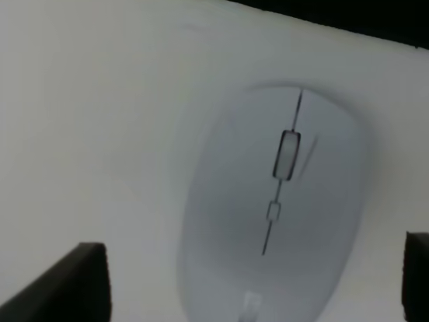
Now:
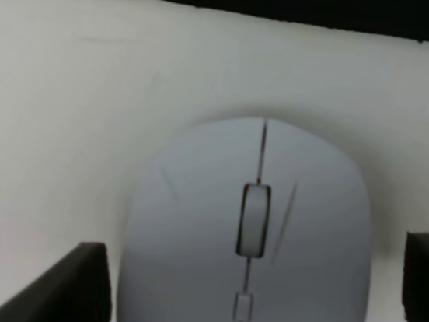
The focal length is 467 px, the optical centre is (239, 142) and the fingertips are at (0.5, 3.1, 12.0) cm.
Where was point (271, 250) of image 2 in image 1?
[296, 176]
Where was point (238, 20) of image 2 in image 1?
[290, 21]
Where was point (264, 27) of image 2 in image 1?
[307, 27]
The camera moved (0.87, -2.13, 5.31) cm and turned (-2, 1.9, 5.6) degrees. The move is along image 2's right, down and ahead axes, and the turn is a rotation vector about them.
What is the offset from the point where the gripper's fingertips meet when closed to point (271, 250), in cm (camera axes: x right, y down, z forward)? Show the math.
In image 1: (296, 176)
Lens distortion: small
With the camera's turn undone = (296, 176) rotated by (2, -1.9, -5.6) degrees = (283, 155)
Parallax in y = 155 - 250 = -95 px
Pixels from centre = 155 - 142 = 13 px
Depth = (focal length * move down - pixels from centre * move ahead) / parallax = (467 * (-2.13) - 13 * 5.31) / (-95) = (-994.71 - 69.03) / (-95) = -1063.74 / (-95) = 11.2 cm
Right of the camera = (x - centre x) * depth / focal length = (271 - 239) * 11.2 / 467 = 0.8 cm
Down from the camera = (y - centre y) * depth / focal length = (250 - 142) * 11.2 / 467 = 2.6 cm
Offset = (right, down, depth) - fingertips = (0.8, 2.6, 11.2) - (0.5, 3.1, 12.0) = (0.3, -0.5, -0.8) cm
If I closed now, would that point be between the fingertips? yes
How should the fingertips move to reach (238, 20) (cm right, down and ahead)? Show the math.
In image 1: (290, 21)
Lens distortion: small
With the camera's turn undone = (290, 21) rotated by (2, -1.9, -5.6) degrees = (262, 0)
Parallax in x = 262 - 238 = 24 px
Pixels from centre = 262 - 239 = 23 px
Depth = (focal length * move right - pixels from centre * move ahead) / parallax = (467 * 0.87 - 23 * 5.31) / 24 = (406.29 - 122.13) / 24 = 284.16 / 24 = 11.8 cm
Right of the camera = (x - centre x) * depth / focal length = (238 - 239) * 11.8 / 467 = 0.0 cm
Down from the camera = (y - centre y) * depth / focal length = (20 - 142) * 11.8 / 467 = -3.1 cm
Offset = (right, down, depth) - fingertips = (0.0, -3.1, 11.8) - (0.5, 3.1, 12.0) = (-0.5, -6.2, -0.2) cm
If I closed now, would that point be between the fingertips? no
